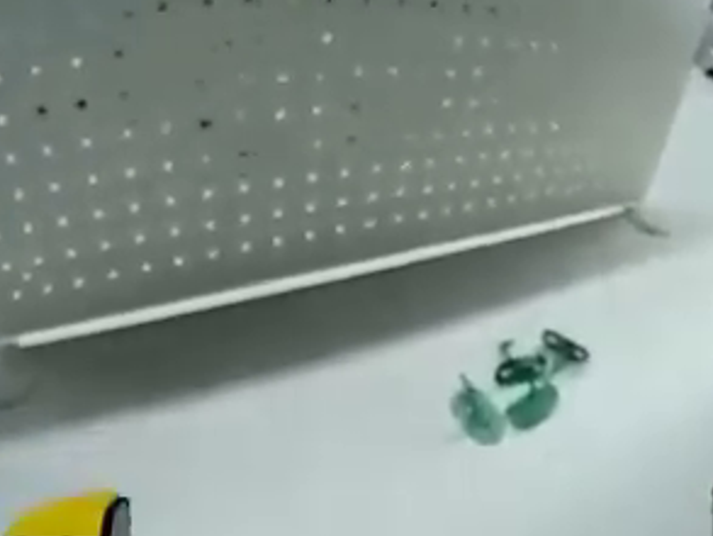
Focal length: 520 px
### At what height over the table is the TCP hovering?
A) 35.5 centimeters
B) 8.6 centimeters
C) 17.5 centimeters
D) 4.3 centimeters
C

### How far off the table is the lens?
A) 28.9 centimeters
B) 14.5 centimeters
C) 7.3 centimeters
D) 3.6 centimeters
A

